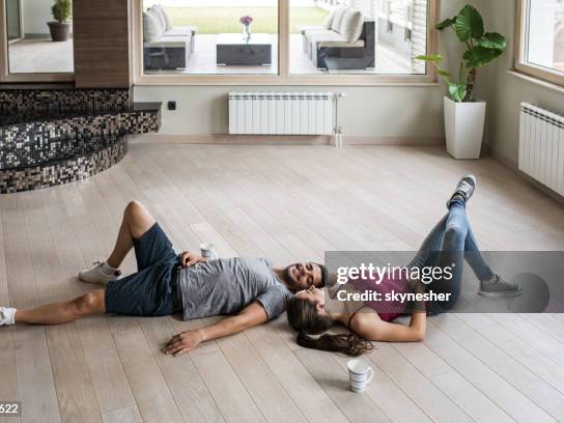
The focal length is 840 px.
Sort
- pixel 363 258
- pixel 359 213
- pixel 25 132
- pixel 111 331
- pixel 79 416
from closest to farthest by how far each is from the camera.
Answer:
pixel 79 416 < pixel 111 331 < pixel 363 258 < pixel 359 213 < pixel 25 132

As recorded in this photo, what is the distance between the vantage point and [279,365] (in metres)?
3.51

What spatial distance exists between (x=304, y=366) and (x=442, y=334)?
722mm

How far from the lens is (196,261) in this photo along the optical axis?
3.93 meters

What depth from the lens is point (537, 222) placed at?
5581 millimetres

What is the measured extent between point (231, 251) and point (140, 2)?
3833 mm

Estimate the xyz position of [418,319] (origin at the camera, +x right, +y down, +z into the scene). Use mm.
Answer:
(610, 485, 3753)

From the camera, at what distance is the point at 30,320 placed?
12.5ft

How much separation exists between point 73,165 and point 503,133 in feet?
12.1

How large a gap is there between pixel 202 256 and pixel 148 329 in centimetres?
73

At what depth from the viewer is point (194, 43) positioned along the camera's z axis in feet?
26.3

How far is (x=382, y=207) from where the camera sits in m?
5.90

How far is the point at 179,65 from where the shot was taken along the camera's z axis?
8031 mm

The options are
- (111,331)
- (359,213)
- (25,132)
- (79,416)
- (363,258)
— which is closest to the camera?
(79,416)

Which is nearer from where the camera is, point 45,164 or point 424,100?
point 45,164

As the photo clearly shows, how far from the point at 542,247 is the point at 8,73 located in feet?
17.4

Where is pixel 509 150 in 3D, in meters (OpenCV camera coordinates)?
(1.95, -0.52, 7.20)

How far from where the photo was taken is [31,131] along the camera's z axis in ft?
22.8

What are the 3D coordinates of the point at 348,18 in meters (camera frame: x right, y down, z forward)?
(0.63, -1.84, 7.95)

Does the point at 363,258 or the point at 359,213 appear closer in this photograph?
the point at 363,258

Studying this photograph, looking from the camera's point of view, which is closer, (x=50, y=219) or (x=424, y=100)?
(x=50, y=219)

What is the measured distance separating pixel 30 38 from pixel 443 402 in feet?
19.8

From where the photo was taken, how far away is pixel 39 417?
307 centimetres
